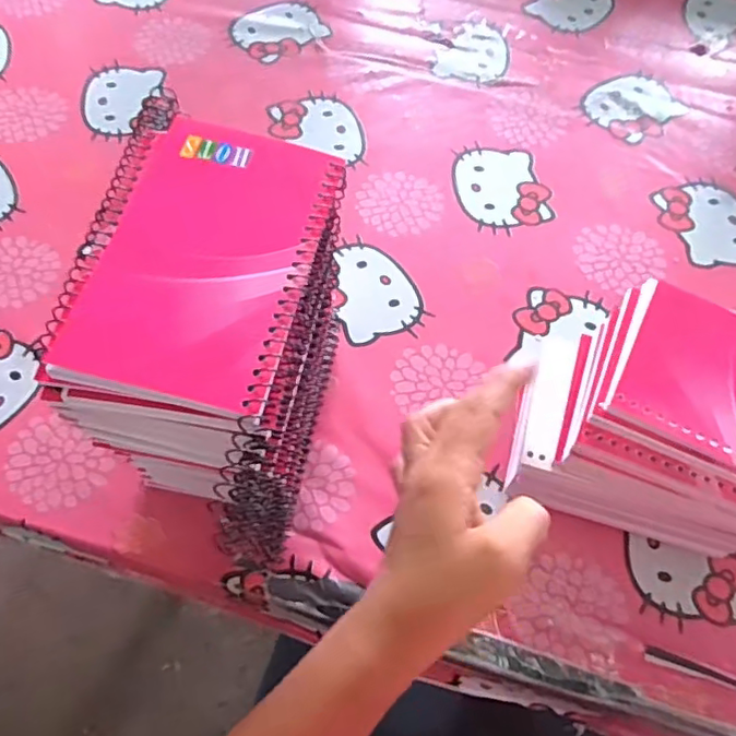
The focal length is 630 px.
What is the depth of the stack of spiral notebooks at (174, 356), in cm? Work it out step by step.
Opposite edges: (279, 140), (150, 483)
Physical size ~ 19.2 cm
Size in pixels = sqrt((279 - 150)**2 + (483 - 140)**2) = 366 px
Distance = focal length * physical size / size in pixels = 630 * 19.2 / 366 = 33.0 cm
